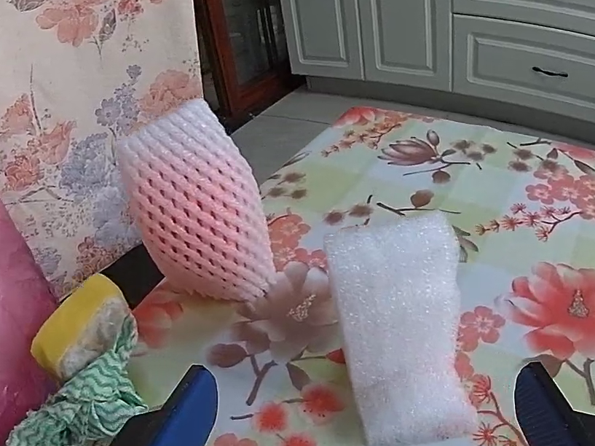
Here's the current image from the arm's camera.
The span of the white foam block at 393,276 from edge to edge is 5.0 cm.
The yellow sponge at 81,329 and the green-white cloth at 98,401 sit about 4.1 cm from each other.
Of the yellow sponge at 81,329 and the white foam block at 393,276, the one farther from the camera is the yellow sponge.
